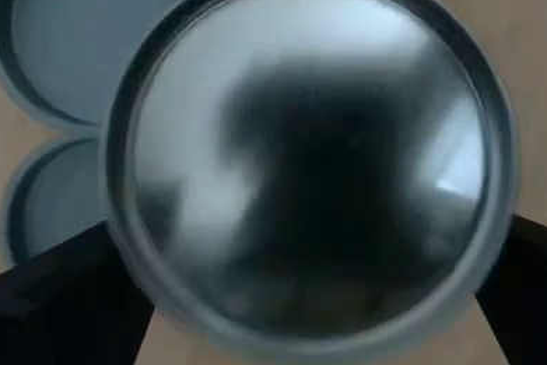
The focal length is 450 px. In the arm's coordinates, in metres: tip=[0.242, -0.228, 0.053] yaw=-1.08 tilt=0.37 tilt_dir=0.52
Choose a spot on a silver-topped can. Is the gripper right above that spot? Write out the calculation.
Silver-topped can: at (311, 151)
Spot straight below the gripper: (320, 220)
Error right in the picture ~ -0.004 m
Error up in the picture ~ 0.016 m
Picture right, in the arm's axes = (cos(yaw), sin(yaw)) = (cos(-1.08), sin(-1.08)) = (0.471, -0.882)
Picture up, in the arm's axes = (-sin(yaw), cos(yaw)) = (0.882, 0.471)
Move = error right * picture right + error up * picture up = -0.004 * (0.471, -0.882) + 0.016 * (0.882, 0.471) = (0.012, 0.011) m
Goal = tip + move = (0.242, -0.228) + (0.012, 0.011) = (0.254, -0.217) m
Distance to move = sqrt(0.012**2 + 0.011**2) = 0.016 m
Lined up (within 0.02 m)? 0.016 < 0.02, so yes
